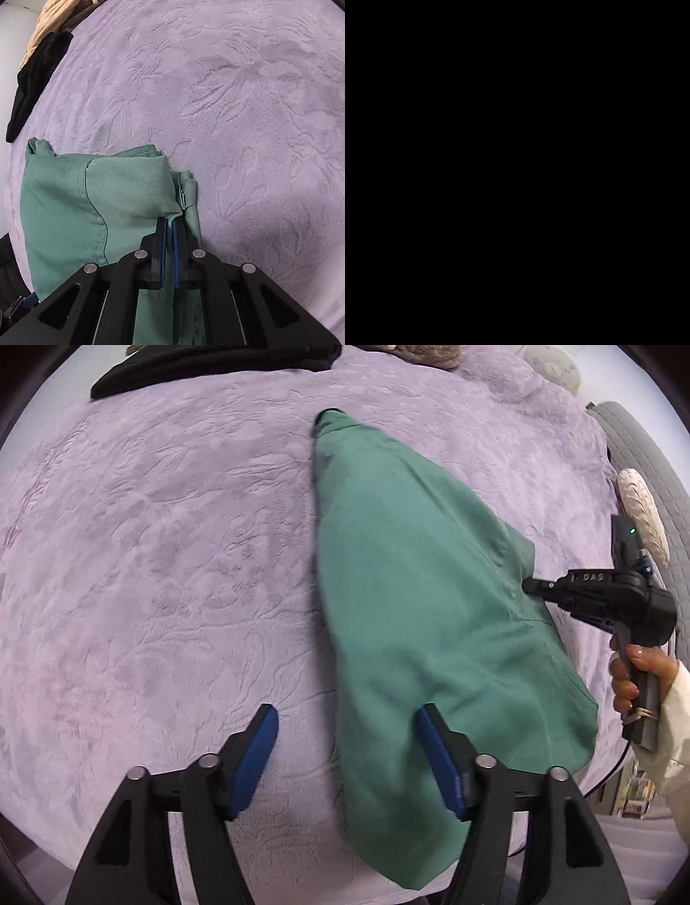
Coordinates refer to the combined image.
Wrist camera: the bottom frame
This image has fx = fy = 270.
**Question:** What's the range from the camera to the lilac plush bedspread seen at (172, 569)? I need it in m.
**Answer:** 0.162

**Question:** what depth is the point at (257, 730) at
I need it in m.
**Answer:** 0.097

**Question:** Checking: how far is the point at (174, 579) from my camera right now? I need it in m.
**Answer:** 0.161

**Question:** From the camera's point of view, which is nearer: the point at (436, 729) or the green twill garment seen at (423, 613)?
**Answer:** point at (436, 729)

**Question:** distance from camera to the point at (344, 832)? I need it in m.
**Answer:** 0.150

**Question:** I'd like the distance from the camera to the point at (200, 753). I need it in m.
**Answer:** 0.141

